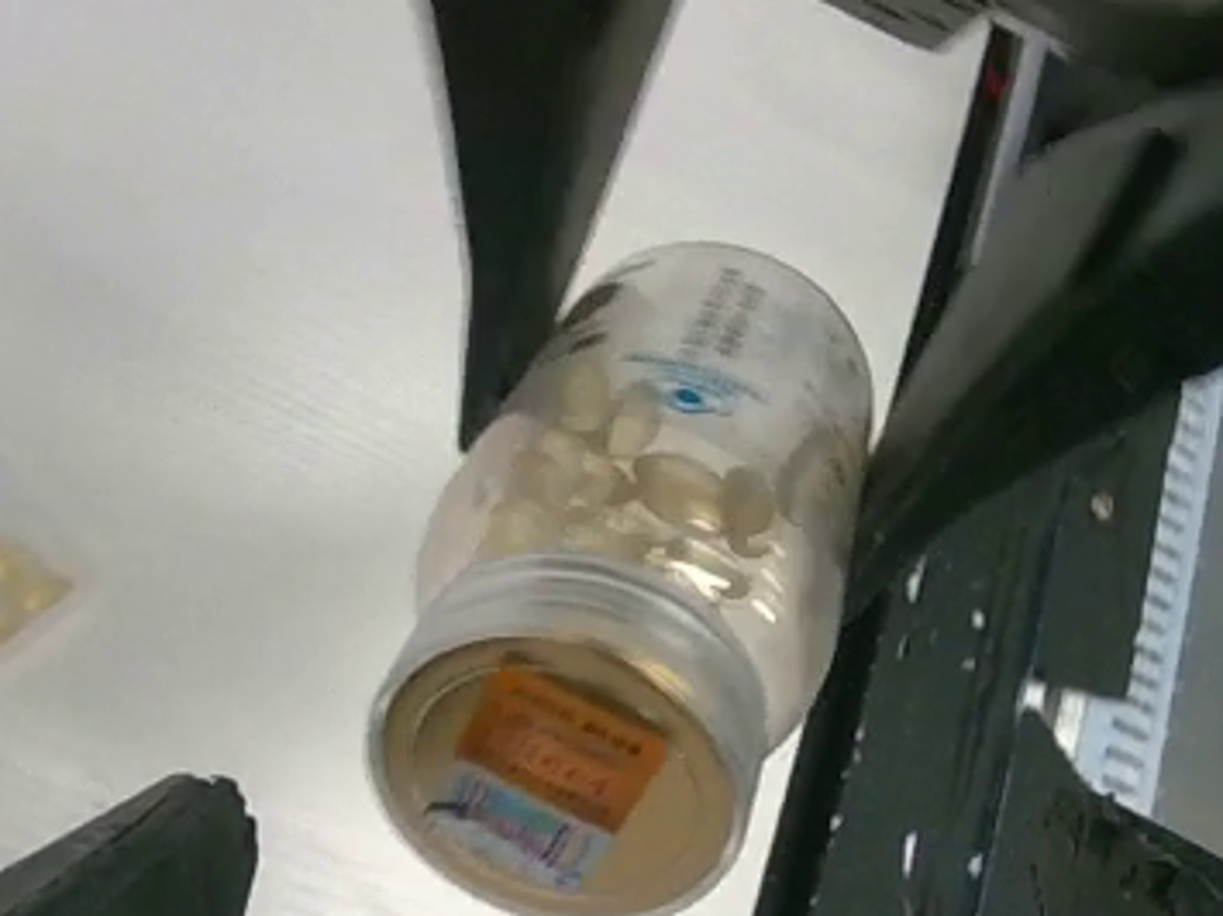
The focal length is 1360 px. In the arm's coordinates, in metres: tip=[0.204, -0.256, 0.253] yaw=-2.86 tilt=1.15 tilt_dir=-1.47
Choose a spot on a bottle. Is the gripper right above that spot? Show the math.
Bottle: pixel (639, 535)
Spot straight below the gripper: (637, 809)
Error right in the image ≈ -0.006 m
Error up in the image ≈ 0.026 m
Image right, in the arm's axes = (cos(yaw), sin(yaw)) = (cos(-2.86), sin(-2.86)) = (-0.961, -0.278)
Image up, in the arm's axes = (-sin(yaw), cos(yaw)) = (0.278, -0.961)
Move = error right * image right + error up * image up = -0.006 * (-0.961, -0.278) + 0.026 * (0.278, -0.961) = (0.013, -0.023) m
New position = tip + move = (0.204, -0.256) + (0.013, -0.023) = (0.217, -0.279) m
Distance to move = sqrt(0.013^2 + (-0.023)^2) = 0.026 m
Lined up (within 0.02 m)? 0.026 >= 0.02, so no
